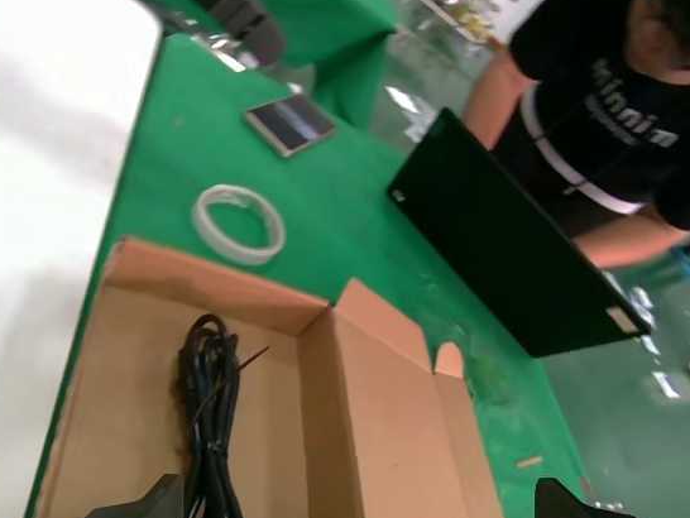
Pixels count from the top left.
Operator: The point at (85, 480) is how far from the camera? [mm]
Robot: 276 mm
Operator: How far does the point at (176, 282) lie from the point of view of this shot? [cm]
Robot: 37.8 cm
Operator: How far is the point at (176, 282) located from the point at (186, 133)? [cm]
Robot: 22.6 cm
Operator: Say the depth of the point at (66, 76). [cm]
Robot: 47.5 cm
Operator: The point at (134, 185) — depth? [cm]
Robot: 44.4 cm
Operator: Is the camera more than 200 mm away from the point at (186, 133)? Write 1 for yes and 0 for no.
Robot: 1
